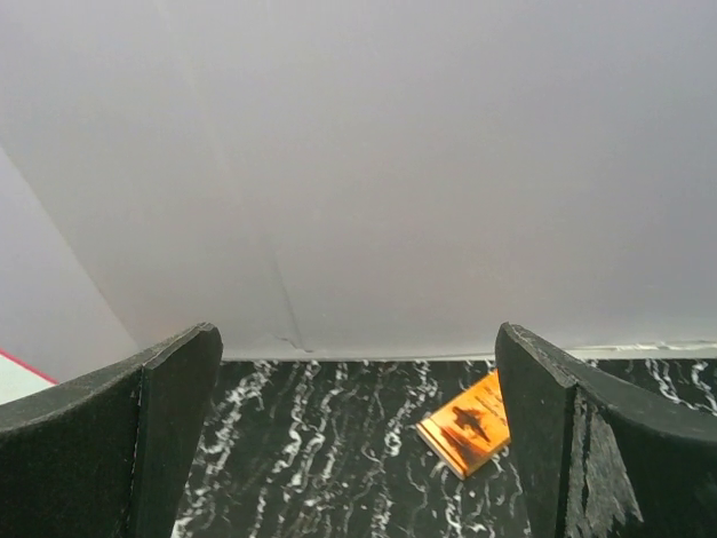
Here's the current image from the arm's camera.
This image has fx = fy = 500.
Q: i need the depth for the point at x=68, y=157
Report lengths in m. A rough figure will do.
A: It's about 0.85 metres away.
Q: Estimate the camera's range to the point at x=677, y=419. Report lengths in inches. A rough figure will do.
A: The depth is 3 inches.
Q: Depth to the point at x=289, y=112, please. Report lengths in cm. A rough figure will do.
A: Estimated at 72 centimetres.
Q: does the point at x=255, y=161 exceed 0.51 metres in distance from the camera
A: Yes
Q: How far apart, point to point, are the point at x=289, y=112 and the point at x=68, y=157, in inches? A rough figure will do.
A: Looks like 16 inches.
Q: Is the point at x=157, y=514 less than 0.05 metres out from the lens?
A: No
